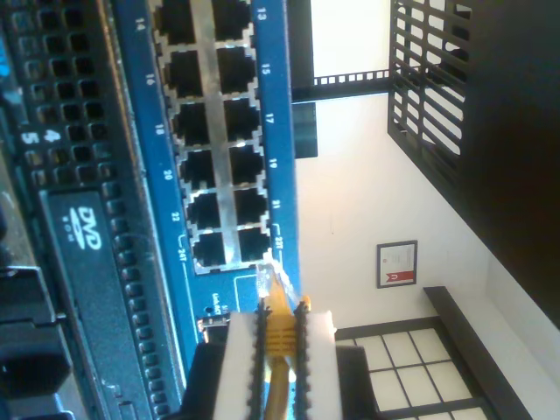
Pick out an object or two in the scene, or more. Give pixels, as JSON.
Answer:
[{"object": "cable", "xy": [279, 337]}]

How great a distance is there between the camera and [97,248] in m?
0.152

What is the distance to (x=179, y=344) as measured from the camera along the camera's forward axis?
7.24 inches

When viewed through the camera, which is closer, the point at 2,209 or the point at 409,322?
the point at 2,209

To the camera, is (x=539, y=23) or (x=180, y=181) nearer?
(x=180, y=181)

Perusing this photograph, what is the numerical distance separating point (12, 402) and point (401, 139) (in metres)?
0.477

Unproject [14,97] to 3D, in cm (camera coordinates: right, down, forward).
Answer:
(-6.5, -2.6, 12.8)

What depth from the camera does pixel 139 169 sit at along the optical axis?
14.9 cm

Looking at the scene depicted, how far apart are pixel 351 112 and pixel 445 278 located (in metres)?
1.545

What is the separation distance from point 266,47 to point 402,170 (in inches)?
144.43

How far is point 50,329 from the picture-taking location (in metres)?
0.163

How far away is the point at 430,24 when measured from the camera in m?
0.451

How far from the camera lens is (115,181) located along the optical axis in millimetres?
144

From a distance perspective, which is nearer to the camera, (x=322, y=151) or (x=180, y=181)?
(x=180, y=181)

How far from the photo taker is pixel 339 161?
3617 millimetres

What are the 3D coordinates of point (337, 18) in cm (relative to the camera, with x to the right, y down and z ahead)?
(28.9, -107.8, 305.1)

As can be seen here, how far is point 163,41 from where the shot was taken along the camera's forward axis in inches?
5.44

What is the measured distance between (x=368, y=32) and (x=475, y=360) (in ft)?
7.577
